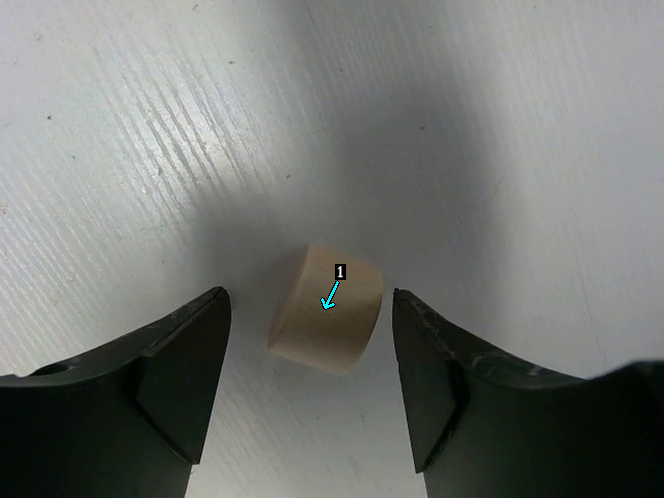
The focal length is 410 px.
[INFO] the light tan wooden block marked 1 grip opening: 3.0 centimeters
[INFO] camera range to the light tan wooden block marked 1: 13.4 centimeters
